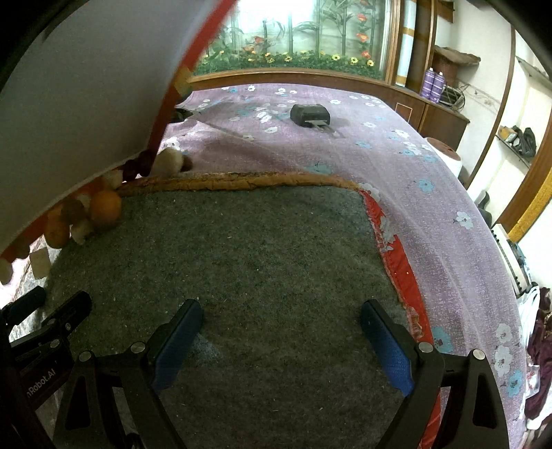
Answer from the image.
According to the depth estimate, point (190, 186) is 17.0 cm from the camera.
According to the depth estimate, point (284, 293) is 11.9 cm from the camera.
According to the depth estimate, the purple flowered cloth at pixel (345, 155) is 21.9 cm from the camera.
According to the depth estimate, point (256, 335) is 10.5 cm from the camera.
